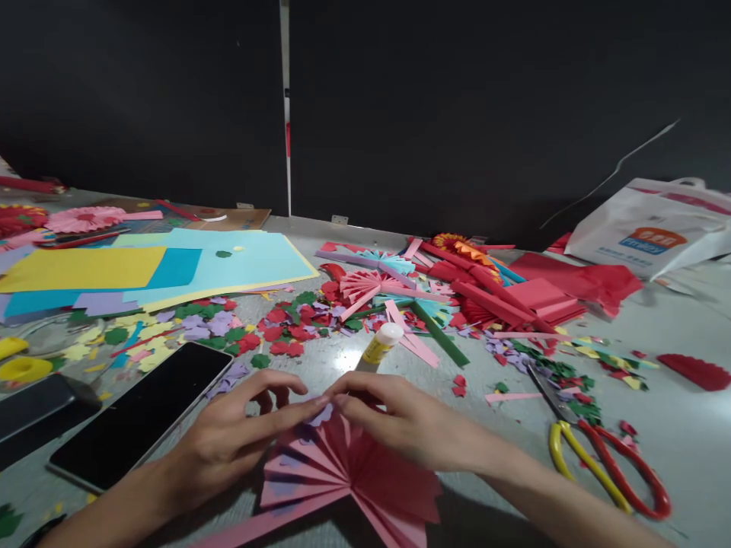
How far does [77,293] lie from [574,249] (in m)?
1.217

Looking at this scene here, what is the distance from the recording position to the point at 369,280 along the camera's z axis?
462 mm

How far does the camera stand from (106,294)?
0.350 m

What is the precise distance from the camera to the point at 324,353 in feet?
1.153

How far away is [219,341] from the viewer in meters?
0.329

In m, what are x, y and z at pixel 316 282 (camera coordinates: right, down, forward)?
(-0.100, 0.023, 0.476)

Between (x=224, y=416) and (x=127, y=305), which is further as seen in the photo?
(x=127, y=305)

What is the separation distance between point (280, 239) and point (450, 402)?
53.2 centimetres

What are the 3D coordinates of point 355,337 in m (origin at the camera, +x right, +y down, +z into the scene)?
(-0.018, 0.136, 0.386)

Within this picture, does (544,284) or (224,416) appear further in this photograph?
(544,284)

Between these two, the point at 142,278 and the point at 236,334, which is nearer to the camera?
the point at 236,334

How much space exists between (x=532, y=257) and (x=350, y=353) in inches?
28.32

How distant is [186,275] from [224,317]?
0.470 feet

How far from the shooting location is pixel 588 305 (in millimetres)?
587

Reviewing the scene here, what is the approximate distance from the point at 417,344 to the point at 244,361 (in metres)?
0.264

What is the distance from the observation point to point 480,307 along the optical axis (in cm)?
46.8

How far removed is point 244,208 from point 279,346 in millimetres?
557

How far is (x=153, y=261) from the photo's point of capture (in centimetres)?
42.5

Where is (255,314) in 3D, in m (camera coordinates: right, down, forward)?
(-0.184, 0.091, 0.385)

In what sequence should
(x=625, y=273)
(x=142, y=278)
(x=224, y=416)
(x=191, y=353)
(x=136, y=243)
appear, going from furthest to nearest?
(x=625, y=273)
(x=191, y=353)
(x=136, y=243)
(x=142, y=278)
(x=224, y=416)

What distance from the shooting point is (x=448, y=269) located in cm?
55.7

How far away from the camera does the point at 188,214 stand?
58.6 cm

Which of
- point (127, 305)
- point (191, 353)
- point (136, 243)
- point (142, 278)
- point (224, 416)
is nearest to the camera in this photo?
point (224, 416)
